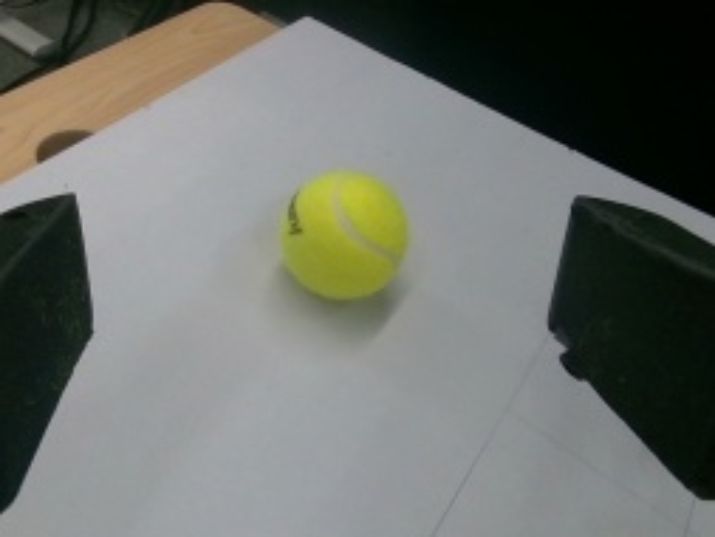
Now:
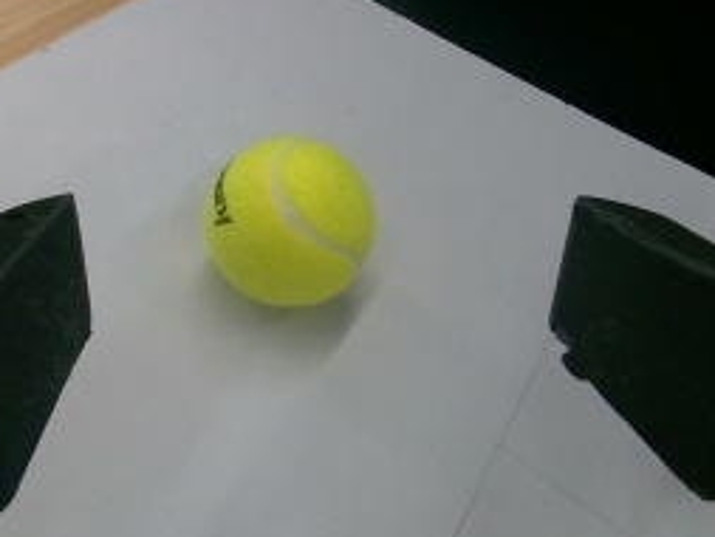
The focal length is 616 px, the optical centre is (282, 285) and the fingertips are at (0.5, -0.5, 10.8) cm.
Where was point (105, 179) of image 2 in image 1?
[199, 204]
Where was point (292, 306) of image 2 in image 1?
[345, 299]
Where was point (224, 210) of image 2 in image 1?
[296, 223]
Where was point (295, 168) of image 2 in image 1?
[349, 192]
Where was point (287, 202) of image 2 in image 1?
[343, 217]
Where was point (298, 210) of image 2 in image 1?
[351, 222]
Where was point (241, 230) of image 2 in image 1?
[309, 237]
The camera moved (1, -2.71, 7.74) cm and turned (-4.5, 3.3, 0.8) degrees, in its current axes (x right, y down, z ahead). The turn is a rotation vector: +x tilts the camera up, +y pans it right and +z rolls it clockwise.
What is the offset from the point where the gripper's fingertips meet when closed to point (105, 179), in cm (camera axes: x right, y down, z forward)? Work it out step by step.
Match in image 1: (199, 204)
Lens distortion: small
With the camera's turn undone = (199, 204) rotated by (4.5, -3.3, -0.8) degrees = (160, 155)
Disparity in x = 160 - 105 = 55 px
Pixels from centre = 160 - 282 = -122 px
Depth = (focal length · move right - pixels from centre · move ahead) / disparity = (616 · 1 - (-122) · 7.74) / 55 = (616 - (-944.28)) / 55 = 1560.28 / 55 = 28.4 cm
Right of the camera = (x - centre x) · depth / focal length = (105 - 282) · 28.4 / 616 = -8.2 cm
Down from the camera = (y - centre y) · depth / focal length = (179 - 285) · 28.4 / 616 = -4.9 cm
From the fingertips = (right, down, depth) - fingertips = (-8.2, -4.9, 28.4) - (0.5, -0.5, 10.8) = (-8.7, -4.4, 17.6) cm
Between the fingers? no
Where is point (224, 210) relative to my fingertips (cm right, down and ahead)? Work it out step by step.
Match in image 1: (296, 223)
Lens distortion: small
With the camera's turn undone = (296, 223) rotated by (4.5, -3.3, -0.8) degrees = (259, 174)
Disparity in y = 174 - 210 = -36 px
Pixels from centre = 174 - 285 = -111 px
Depth = (focal length · move down - pixels from centre · move ahead) / disparity = (616 · (-2.71) - (-111) · 7.74) / (-36) = (-1669.36 - (-859.14)) / (-36) = -810.22 / (-36) = 22.5 cm
Right of the camera = (x - centre x) · depth / focal length = (224 - 282) · 22.5 / 616 = -2.1 cm
Down from the camera = (y - centre y) · depth / focal length = (210 - 285) · 22.5 / 616 = -2.7 cm
From the fingertips = (right, down, depth) - fingertips = (-2.1, -2.7, 22.5) - (0.5, -0.5, 10.8) = (-2.6, -2.2, 11.7) cm
Between the fingers? no
